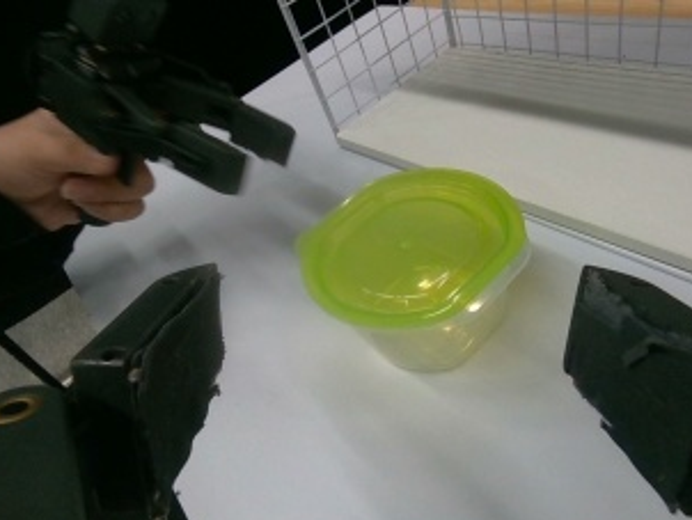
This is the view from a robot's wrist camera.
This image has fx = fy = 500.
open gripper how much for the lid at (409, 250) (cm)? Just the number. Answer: 10.0
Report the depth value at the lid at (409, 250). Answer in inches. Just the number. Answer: 9.3
